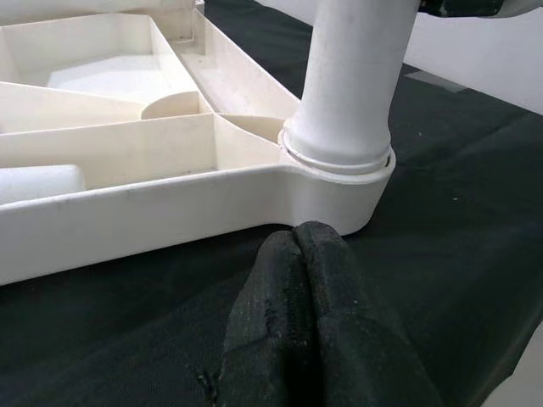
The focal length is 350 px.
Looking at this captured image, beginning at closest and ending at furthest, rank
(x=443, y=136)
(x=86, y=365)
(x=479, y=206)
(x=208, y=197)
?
(x=86, y=365)
(x=208, y=197)
(x=479, y=206)
(x=443, y=136)

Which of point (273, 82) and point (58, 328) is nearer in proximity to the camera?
point (58, 328)

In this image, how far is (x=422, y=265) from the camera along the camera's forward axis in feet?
0.577

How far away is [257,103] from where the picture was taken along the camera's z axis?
265 mm

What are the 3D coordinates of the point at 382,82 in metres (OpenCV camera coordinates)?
(0.043, -0.050, 0.143)

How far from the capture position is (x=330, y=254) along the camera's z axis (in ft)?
0.230

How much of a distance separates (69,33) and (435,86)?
350 mm

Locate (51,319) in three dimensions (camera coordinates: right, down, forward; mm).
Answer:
(-82, 42, 125)

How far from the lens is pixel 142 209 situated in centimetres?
14.4

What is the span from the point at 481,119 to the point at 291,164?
24.3cm

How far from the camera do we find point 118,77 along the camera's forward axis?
30.4 cm

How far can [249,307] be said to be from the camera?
0.203 ft

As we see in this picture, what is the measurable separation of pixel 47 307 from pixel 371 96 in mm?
151

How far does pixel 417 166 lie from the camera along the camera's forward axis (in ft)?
0.799

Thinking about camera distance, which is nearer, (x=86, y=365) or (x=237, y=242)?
(x=86, y=365)

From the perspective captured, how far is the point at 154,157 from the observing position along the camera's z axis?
196 mm

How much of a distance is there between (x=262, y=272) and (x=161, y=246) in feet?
0.350
